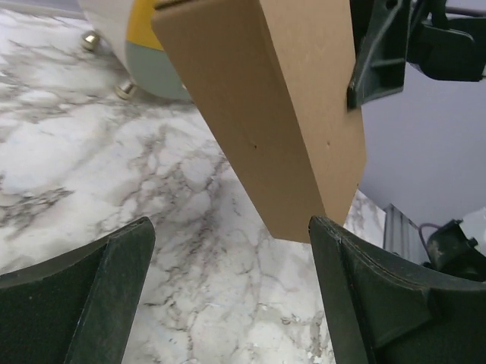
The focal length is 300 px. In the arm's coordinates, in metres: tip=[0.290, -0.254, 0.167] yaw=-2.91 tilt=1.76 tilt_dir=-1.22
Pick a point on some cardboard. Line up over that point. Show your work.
Cardboard: at (263, 66)
Going straight down, the gripper lands at: (131, 345)
Gap right in the picture ≈ -0.024 m (measured parallel to the ground, though from here the point appears right of the landing spot)
Gap up in the picture ≈ 0.018 m
Picture right, in the arm's axes = (cos(yaw), sin(yaw)) = (cos(-2.91), sin(-2.91)) = (-0.973, -0.230)
Picture up, in the arm's axes = (-sin(yaw), cos(yaw)) = (0.230, -0.973)
Move = gap right · picture right + gap up · picture up = -0.024 · (-0.973, -0.230) + 0.018 · (0.230, -0.973) = (0.027, -0.012) m
New position = tip + move = (0.290, -0.254) + (0.027, -0.012) = (0.317, -0.266) m
Distance to move = √(0.027² + (-0.012)²) = 0.030 m
Lined up to begin with (within 0.02 m)? 0.030 ≥ 0.02, so no
